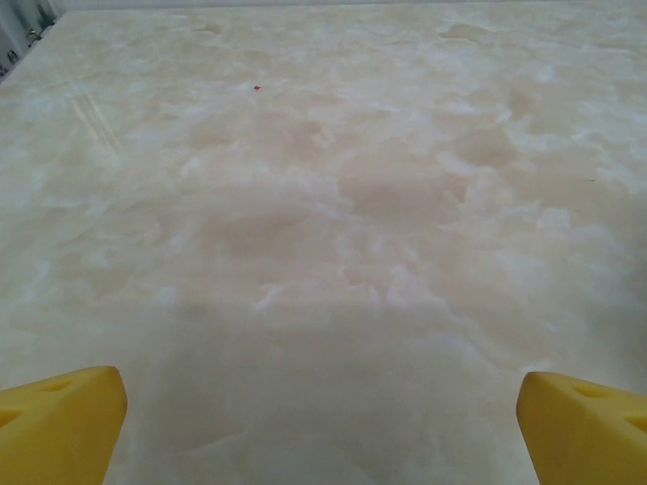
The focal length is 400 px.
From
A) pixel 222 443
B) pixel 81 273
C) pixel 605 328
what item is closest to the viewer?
pixel 222 443

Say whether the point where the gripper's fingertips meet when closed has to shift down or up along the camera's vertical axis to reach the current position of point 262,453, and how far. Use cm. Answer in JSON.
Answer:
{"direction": "down", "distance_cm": 4.3}

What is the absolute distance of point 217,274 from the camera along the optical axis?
0.194m

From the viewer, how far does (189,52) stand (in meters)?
0.324

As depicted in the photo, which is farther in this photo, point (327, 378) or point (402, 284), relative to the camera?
point (402, 284)

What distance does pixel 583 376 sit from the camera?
15.8 cm

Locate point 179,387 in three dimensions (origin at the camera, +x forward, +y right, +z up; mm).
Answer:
(162, -56, -58)

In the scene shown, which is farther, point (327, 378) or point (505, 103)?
point (505, 103)

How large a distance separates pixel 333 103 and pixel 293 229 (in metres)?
0.113

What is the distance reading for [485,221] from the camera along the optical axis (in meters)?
0.207

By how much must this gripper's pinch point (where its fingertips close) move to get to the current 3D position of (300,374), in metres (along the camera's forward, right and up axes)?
(0.070, -0.007, -0.019)

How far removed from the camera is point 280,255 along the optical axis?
20.0 centimetres

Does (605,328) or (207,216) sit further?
(207,216)

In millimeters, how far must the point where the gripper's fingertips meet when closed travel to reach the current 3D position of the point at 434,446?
78

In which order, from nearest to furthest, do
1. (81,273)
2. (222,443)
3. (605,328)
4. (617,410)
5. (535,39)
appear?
(617,410), (222,443), (605,328), (81,273), (535,39)

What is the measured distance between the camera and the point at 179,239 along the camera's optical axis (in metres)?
0.208

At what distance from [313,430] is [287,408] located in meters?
0.013

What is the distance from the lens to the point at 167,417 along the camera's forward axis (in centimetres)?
15.5

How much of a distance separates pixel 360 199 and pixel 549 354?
0.116 m

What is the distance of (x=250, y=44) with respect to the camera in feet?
1.070

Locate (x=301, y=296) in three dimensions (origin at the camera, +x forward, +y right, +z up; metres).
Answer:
(0.185, -0.007, -0.024)

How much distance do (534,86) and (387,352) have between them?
0.747 feet

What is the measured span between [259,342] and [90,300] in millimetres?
86

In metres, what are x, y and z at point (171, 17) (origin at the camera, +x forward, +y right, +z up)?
(0.363, -0.134, 0.211)

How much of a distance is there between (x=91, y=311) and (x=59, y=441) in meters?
0.125

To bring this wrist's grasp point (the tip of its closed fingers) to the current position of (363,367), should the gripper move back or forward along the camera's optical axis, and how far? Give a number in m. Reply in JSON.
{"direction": "forward", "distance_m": 0.070}

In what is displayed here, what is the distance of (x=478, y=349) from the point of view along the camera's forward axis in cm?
16.7
